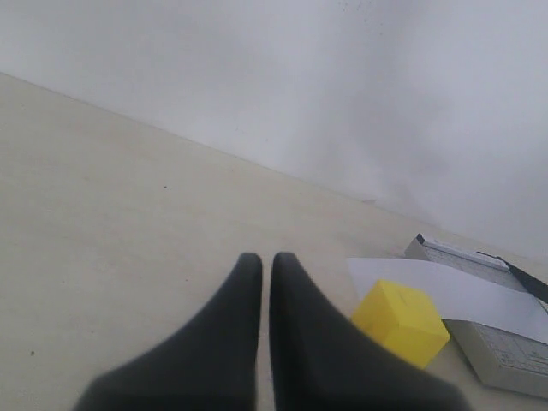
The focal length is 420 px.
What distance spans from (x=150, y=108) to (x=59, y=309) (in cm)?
39.8

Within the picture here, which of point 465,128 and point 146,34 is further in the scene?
point 465,128

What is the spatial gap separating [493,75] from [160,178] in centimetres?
53.2

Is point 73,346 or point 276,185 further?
point 276,185

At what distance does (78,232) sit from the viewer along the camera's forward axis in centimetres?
40.4

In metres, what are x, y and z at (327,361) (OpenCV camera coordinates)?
(0.008, 0.026, 0.063)

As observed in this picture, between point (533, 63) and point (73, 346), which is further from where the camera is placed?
point (533, 63)

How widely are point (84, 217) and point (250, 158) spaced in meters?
0.336

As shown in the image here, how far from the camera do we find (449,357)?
0.475 meters

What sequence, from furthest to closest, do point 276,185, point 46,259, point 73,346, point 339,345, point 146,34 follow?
point 276,185, point 146,34, point 46,259, point 73,346, point 339,345

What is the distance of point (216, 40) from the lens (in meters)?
0.613

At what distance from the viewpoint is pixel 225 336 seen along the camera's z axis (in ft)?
0.234

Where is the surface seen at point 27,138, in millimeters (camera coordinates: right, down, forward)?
(-290, -57, 505)

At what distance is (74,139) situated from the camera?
0.547 meters

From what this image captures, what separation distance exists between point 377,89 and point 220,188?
0.967ft

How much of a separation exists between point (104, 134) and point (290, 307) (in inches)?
22.19

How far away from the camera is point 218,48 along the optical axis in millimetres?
619

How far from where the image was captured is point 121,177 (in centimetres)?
51.4

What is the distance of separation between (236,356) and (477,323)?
0.515m

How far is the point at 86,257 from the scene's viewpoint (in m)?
0.381

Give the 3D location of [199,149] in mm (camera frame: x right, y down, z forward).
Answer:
(-117, -60, 678)

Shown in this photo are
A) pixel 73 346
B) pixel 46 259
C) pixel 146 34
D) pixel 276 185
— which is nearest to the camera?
pixel 73 346

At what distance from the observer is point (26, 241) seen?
0.369m
